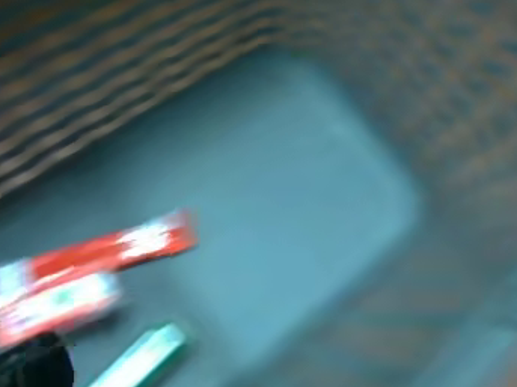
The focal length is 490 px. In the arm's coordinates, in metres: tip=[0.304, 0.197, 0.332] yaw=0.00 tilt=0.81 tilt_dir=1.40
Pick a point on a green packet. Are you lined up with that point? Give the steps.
Green packet: at (139, 366)
Going straight down, the gripper lands at: (242, 356)
Offset right in the picture ≈ -0.078 m
Offset up in the picture ≈ -0.008 m
Picture right, in the arm's axes = (cos(yaw), sin(yaw)) = (cos(0.00), sin(0.00)) = (1.000, 0.000)
Picture up, in the arm's axes = (-sin(yaw), cos(yaw)) = (0.000, 1.000)
Move = offset right · picture right + offset up · picture up = -0.078 · (1.000, 0.000) + (-0.008) · (0.000, 1.000) = (-0.078, -0.008) m
New position = tip + move = (0.304, 0.197) + (-0.078, -0.008) = (0.226, 0.189) m
Length of the move = √((-0.078)² + (-0.008)²) = 0.078 m
Lined up (within 0.02 m)? 0.078 ≥ 0.02, so no
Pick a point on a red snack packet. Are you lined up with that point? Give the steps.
Red snack packet: at (159, 238)
Going straight down, the gripper lands at: (242, 356)
Offset right in the picture ≈ -0.074 m
Offset up in the picture ≈ 0.093 m
Picture right, in the arm's axes = (cos(yaw), sin(yaw)) = (cos(0.00), sin(0.00)) = (1.000, 0.000)
Picture up, in the arm's axes = (-sin(yaw), cos(yaw)) = (0.000, 1.000)
Move = offset right · picture right + offset up · picture up = -0.074 · (1.000, 0.000) + 0.093 · (0.000, 1.000) = (-0.074, 0.093) m
New position = tip + move = (0.304, 0.197) + (-0.074, 0.093) = (0.230, 0.290) m
Length of the move = √((-0.074)² + 0.093²) = 0.119 m
Lined up (within 0.02 m)? 0.119 ≥ 0.02, so no
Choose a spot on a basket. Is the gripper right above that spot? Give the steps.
Basket: at (403, 86)
Going straight down, the gripper lands at: (242, 356)
Offset right in the picture ≈ 0.115 m
Offset up in the picture ≈ 0.210 m
Picture right, in the arm's axes = (cos(yaw), sin(yaw)) = (cos(0.00), sin(0.00)) = (1.000, 0.000)
Picture up, in the arm's axes = (-sin(yaw), cos(yaw)) = (0.000, 1.000)
Move = offset right · picture right + offset up · picture up = 0.115 · (1.000, 0.000) + 0.210 · (0.000, 1.000) = (0.115, 0.210) m
New position = tip + move = (0.304, 0.197) + (0.115, 0.210) = (0.419, 0.407) m
Length of the move = √(0.115² + 0.210²) = 0.239 m
Lined up (within 0.02 m)? 0.239 ≥ 0.02, so no
